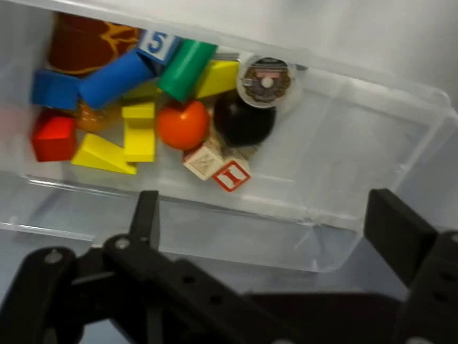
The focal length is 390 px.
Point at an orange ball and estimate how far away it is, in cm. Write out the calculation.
Pixel: (182, 121)
Endpoints: (156, 125), (209, 125)
Size in pixels = 209 − 156 = 53 px
True size ≈ 4.9 cm
Distance from the camera = focal length × true size / size in pixels = 390 × 4.9 / 53 = 36.1 cm
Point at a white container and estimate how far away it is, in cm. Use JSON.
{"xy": [370, 122], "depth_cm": 42.2}
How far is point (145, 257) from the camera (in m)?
0.11
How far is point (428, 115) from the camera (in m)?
0.42
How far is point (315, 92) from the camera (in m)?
0.40
